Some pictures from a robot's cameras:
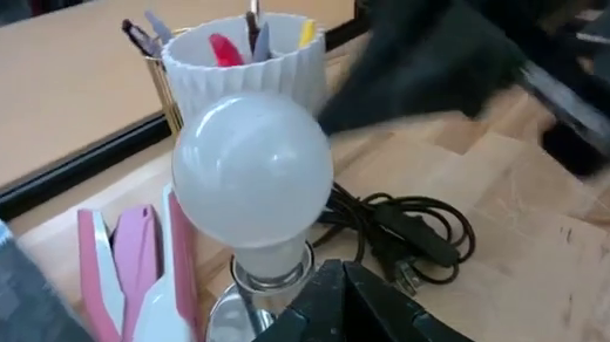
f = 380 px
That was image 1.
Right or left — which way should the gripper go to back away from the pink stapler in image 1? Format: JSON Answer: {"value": "right"}
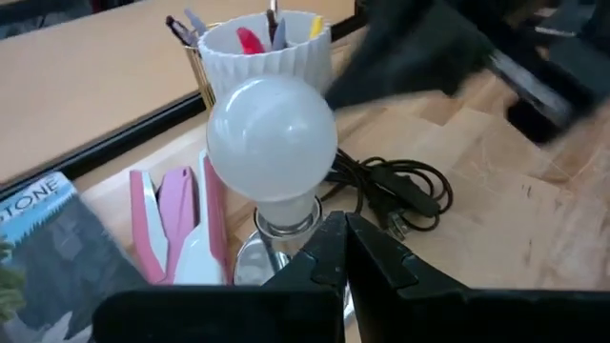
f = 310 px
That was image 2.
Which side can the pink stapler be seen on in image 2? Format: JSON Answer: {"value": "left"}
